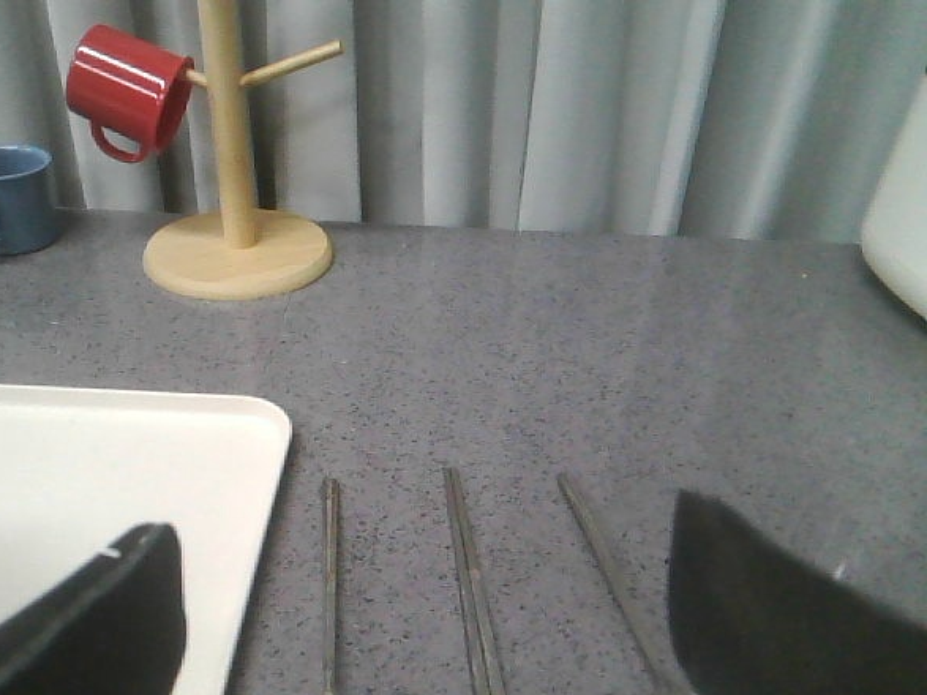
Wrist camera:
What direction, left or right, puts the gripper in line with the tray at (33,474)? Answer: My answer: left.
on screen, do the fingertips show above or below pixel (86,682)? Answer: The fingertips appear above pixel (86,682) in the picture.
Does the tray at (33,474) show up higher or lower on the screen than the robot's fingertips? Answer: In the picture, the tray at (33,474) appears higher than the robot's fingertips.
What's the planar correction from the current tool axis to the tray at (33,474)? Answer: The gripper should go 20.8 centimetres to the left and 13.1 centimetres down.
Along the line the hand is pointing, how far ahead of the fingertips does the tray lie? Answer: Still 26.8 centimetres.
